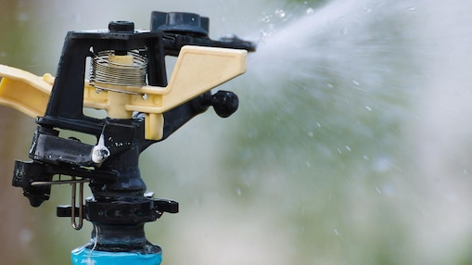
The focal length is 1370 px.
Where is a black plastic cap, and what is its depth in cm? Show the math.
Pixel: (180, 23)
Edge pixels: (151, 19), (209, 25)
Size in the image = √((209 - 151)² + (25 - 19)²) = 58 px
Actual size ≈ 2.2 cm
Depth = focal length × actual size / size in the image = 1370 × 2.2 / 58 = 52.0 cm
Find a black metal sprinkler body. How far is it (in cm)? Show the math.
Pixel: (125, 126)
Edge pixels: (58, 215), (189, 15)
Size in the image = √((189 - 58)² + (215 - 15)²) = 239 px
Actual size ≈ 8.6 cm
Depth = focal length × actual size / size in the image = 1370 × 8.6 / 239 = 49.3 cm
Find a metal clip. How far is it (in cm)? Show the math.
Pixel: (73, 205)
Edge pixels: (73, 177), (76, 229)
Size in the image = √((76 - 73)² + (229 - 177)²) = 52 px
Actual size ≈ 1.9 cm
Depth = focal length × actual size / size in the image = 1370 × 1.9 / 52 = 50.1 cm
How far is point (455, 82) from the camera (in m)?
0.692
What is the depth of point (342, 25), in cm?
62.9
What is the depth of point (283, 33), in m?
0.604
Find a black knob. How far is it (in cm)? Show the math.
Pixel: (222, 103)
Edge pixels: (202, 98), (237, 106)
Size in the image = √((237 - 202)² + (106 - 98)²) = 36 px
Actual size ≈ 1.3 cm
Depth = focal length × actual size / size in the image = 1370 × 1.3 / 36 = 49.5 cm
